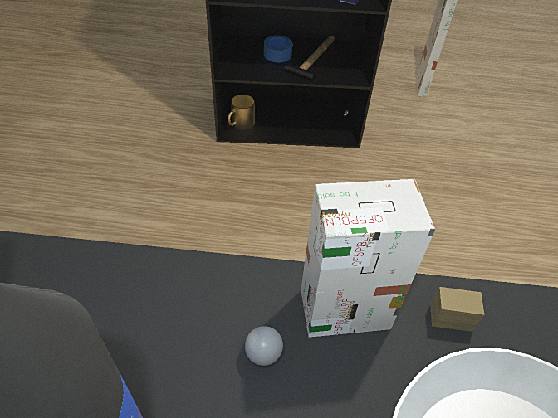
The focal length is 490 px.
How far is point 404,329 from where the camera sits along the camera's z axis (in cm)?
55.2

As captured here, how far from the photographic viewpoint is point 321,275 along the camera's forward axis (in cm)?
44.8

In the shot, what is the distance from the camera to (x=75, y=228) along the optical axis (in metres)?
1.595

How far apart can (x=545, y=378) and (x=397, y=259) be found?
209mm

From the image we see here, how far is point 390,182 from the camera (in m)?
0.448

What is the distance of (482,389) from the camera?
505 mm

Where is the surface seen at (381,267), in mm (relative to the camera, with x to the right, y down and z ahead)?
(95, 54, 449)

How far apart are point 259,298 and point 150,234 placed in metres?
1.090

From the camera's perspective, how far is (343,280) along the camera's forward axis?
459mm

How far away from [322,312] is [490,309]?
218 mm

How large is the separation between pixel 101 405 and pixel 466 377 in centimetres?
36.4

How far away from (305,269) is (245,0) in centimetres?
119.5

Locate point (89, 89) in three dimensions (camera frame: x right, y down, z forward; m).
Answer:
(-0.793, -0.502, 2.078)

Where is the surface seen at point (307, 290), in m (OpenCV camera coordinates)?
(0.031, 0.088, 0.527)

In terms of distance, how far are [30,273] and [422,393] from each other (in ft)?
1.501

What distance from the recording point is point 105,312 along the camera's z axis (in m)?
0.554

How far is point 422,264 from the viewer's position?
1.550 m

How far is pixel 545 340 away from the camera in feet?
1.799
